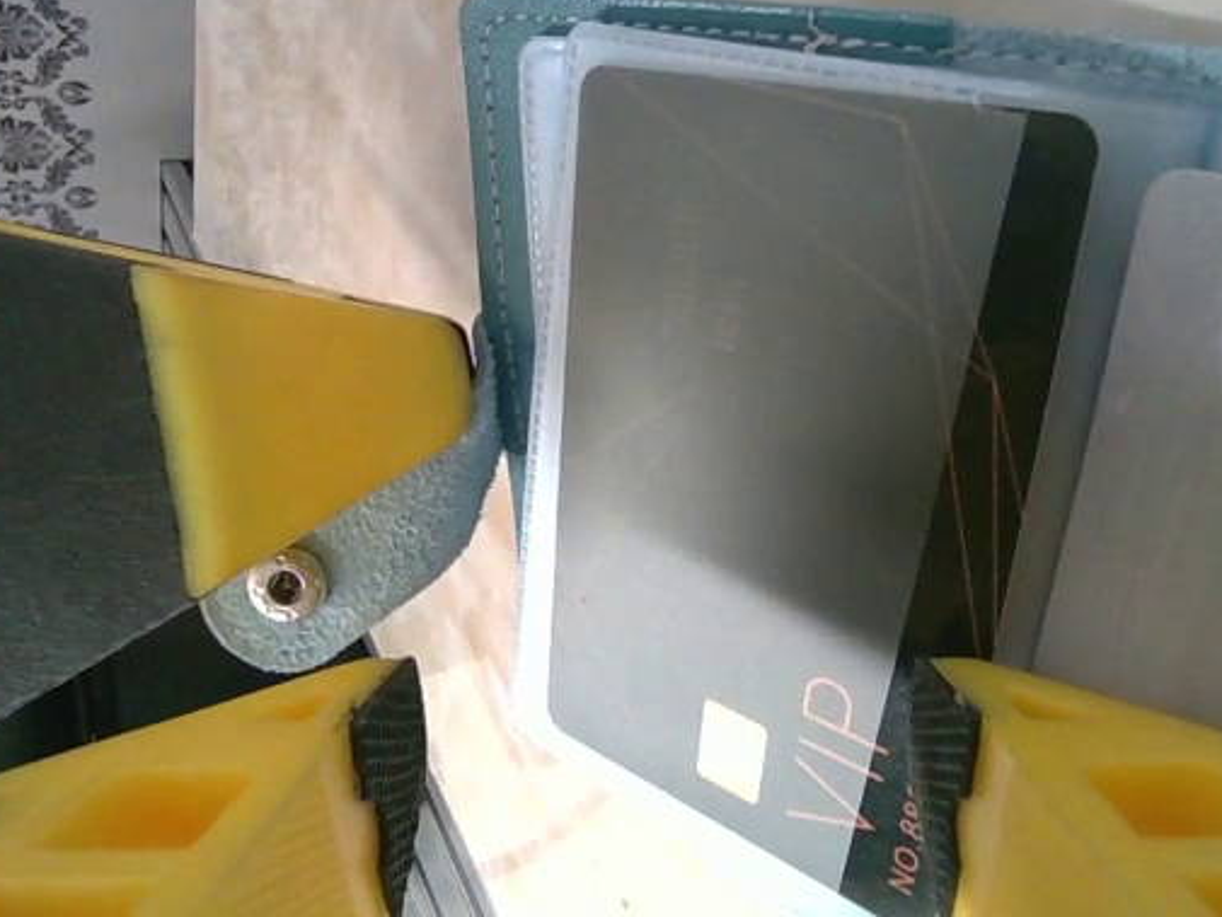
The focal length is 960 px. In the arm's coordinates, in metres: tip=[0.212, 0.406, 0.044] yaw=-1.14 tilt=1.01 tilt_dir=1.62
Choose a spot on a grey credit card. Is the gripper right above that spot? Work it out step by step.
Grey credit card: at (821, 281)
Spot straight below the gripper: (793, 663)
Gap right in the picture ≈ 0.004 m
Gap up in the picture ≈ 0.041 m
Picture right, in the arm's axes = (cos(yaw), sin(yaw)) = (cos(-1.14), sin(-1.14)) = (0.418, -0.909)
Picture up, in the arm's axes = (-sin(yaw), cos(yaw)) = (0.909, 0.418)
Move = gap right × picture right + gap up × picture up = 0.004 × (0.418, -0.909) + 0.041 × (0.909, 0.418) = (0.039, 0.014) m
New position = tip + move = (0.212, 0.406) + (0.039, 0.014) = (0.251, 0.420) m
Distance to move = √(0.039² + 0.014²) = 0.041 m
Lined up (within 0.02 m)? 0.041 ≥ 0.02, so no
